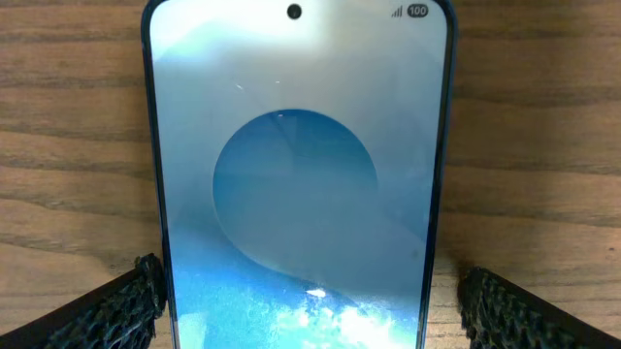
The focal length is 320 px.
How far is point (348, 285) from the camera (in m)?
0.088
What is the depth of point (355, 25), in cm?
7.3
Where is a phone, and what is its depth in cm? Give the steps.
Position in the image: (298, 85)
Edge pixels: (156, 174), (441, 174)
Size in pixels = 441 - 156 = 285 px
Real size ≈ 7.4 cm
Distance = focal length * real size / size in pixels = 320 * 7.4 / 285 = 8.3 cm
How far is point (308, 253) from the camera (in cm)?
8.6
